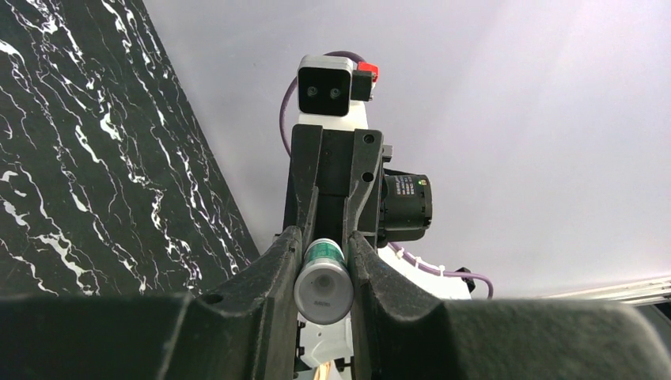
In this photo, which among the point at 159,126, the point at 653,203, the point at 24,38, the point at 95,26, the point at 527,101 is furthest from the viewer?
the point at 653,203

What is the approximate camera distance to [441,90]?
657 mm

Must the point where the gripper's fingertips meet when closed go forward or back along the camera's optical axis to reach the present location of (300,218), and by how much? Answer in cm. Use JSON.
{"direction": "forward", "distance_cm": 5.5}

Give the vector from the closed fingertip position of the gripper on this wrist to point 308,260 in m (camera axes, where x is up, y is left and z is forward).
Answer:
(-0.007, 0.005, -0.024)

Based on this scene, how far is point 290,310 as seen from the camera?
0.106 metres

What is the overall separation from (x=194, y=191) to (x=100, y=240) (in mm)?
229

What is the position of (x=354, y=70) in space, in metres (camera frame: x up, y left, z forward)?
(0.094, -0.020, 0.262)

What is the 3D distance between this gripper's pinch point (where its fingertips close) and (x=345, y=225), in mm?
53

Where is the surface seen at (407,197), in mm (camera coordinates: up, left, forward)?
(-4, -75, 329)

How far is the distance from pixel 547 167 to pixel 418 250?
1.081 feet

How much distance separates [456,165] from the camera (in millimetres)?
722

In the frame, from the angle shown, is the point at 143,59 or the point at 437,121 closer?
the point at 143,59

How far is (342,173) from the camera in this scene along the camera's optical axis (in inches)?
10.17

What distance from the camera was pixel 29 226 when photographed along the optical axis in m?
0.358

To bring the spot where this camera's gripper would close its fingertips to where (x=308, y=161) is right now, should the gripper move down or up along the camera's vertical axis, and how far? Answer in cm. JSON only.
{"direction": "up", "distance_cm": 4.0}

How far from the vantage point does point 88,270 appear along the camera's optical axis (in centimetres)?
40.6

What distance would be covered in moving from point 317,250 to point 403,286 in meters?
0.050

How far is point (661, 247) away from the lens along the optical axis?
75.9 cm

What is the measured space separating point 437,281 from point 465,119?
0.365 m

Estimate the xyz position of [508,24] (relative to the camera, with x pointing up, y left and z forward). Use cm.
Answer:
(29.3, -31.2, 58.9)

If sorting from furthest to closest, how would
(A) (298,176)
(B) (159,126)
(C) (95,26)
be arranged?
(B) (159,126), (C) (95,26), (A) (298,176)

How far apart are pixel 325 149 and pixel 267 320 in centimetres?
20.2

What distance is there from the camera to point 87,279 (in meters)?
0.402

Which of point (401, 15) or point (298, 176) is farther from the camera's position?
point (401, 15)

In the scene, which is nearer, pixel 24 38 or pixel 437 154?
pixel 24 38

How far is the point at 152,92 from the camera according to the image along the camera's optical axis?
604mm

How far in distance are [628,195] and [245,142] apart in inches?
32.44
